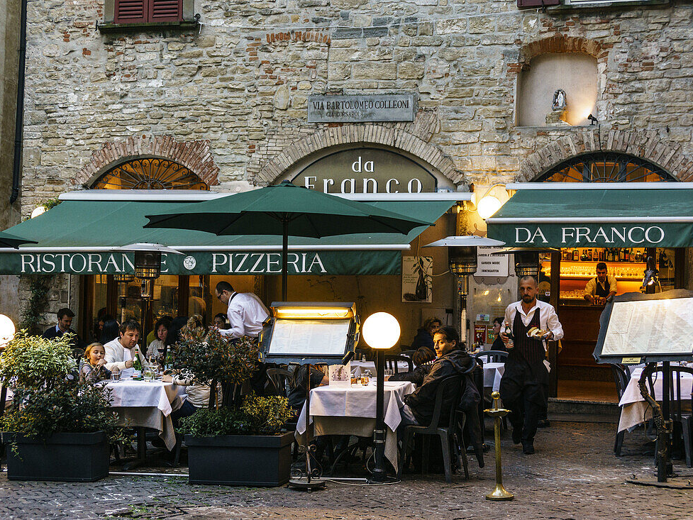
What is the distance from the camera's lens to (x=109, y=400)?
7132 mm

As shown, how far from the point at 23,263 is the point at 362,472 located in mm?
5904

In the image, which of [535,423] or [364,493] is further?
[535,423]

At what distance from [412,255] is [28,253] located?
5.41 metres

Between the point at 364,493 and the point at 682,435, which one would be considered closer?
the point at 364,493

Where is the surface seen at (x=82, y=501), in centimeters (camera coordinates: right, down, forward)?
(-184, 169, 612)

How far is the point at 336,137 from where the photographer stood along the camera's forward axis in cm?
1239

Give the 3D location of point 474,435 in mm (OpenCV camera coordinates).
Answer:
(1110, 1514, 7560)

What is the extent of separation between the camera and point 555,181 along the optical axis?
12.0 metres

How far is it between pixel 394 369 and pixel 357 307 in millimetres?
3733

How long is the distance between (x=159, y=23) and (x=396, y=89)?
365cm

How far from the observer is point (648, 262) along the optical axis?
1242 centimetres

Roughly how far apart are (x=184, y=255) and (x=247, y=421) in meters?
4.51

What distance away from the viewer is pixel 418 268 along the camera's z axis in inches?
512

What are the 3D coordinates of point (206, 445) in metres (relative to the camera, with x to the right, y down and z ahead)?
(-1.07, 1.43, 6.73)

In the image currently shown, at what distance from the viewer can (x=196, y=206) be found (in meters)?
7.48

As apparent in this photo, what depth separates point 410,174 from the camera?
487 inches

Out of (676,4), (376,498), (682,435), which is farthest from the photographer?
(676,4)

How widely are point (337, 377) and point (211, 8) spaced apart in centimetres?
733

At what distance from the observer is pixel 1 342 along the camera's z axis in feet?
25.3

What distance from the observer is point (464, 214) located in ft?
39.4

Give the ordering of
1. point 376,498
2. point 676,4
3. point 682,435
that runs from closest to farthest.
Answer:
point 376,498, point 682,435, point 676,4

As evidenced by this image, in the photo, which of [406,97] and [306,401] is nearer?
[306,401]
